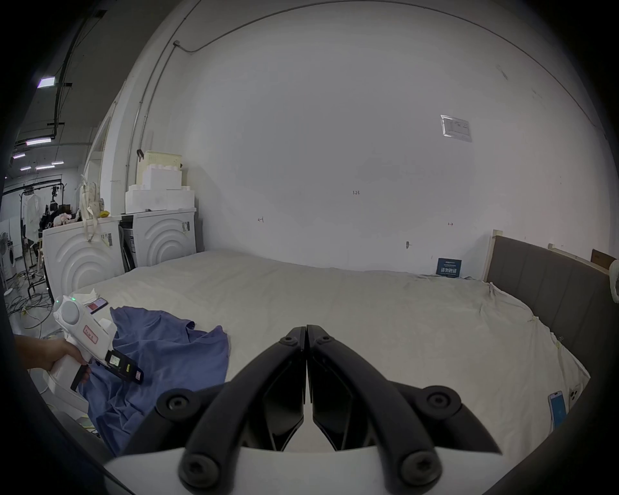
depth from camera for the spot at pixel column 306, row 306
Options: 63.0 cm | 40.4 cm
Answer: 63.0 cm
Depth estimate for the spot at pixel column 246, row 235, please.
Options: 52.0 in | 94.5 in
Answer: 52.0 in
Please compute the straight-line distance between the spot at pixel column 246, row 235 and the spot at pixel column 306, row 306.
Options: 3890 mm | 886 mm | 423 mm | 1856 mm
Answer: 886 mm
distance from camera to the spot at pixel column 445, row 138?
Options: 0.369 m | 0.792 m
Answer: 0.792 m
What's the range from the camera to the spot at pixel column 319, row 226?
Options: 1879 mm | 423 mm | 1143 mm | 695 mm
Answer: 1143 mm
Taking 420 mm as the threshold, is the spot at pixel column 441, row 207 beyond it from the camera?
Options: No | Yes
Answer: Yes
